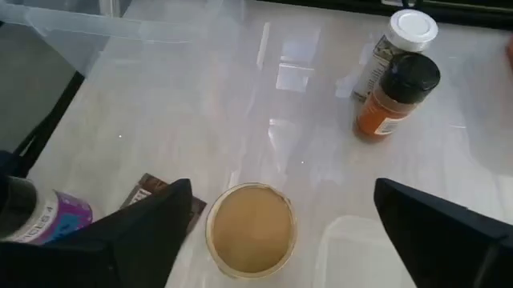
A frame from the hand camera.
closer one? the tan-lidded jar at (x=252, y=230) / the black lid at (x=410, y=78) The tan-lidded jar.
